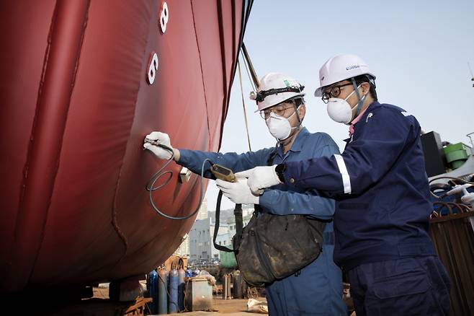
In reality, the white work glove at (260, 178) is 0.1 m wide.
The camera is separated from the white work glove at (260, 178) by 1.7 m.
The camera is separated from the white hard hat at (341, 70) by 1.9 m.
